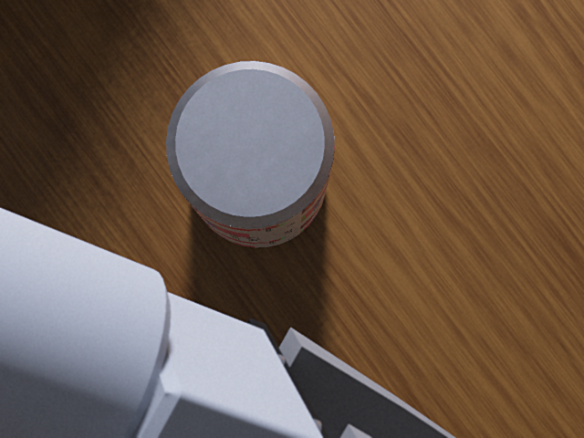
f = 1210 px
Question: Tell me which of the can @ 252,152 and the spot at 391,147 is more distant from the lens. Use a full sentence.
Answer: In this photo, of the can @ 252,152 and the spot at 391,147, the more distant one is the spot at 391,147.

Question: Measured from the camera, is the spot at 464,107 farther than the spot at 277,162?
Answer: Yes

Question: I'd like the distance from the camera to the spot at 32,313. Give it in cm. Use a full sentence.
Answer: The range from the camera to the spot at 32,313 is 26 cm.

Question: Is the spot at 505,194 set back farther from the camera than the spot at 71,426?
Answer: Yes

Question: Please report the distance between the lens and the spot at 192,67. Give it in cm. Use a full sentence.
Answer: The range from the camera to the spot at 192,67 is 60 cm.

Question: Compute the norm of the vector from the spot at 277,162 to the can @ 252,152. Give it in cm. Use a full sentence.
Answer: A string stretched from the spot at 277,162 to the can @ 252,152 would measure 1 cm.

